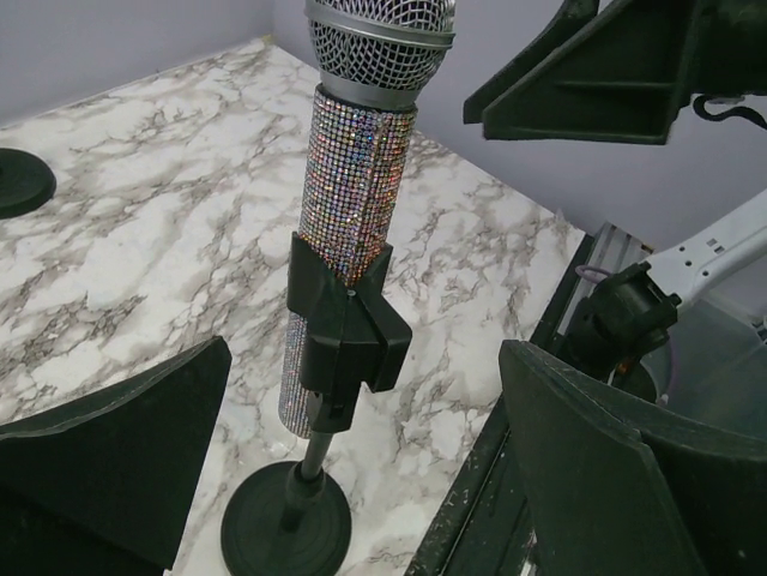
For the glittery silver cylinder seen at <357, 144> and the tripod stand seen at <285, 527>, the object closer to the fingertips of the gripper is the glittery silver cylinder.
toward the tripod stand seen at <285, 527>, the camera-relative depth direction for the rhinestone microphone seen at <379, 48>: farther
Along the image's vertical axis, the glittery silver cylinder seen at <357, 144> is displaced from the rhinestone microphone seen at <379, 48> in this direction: down.
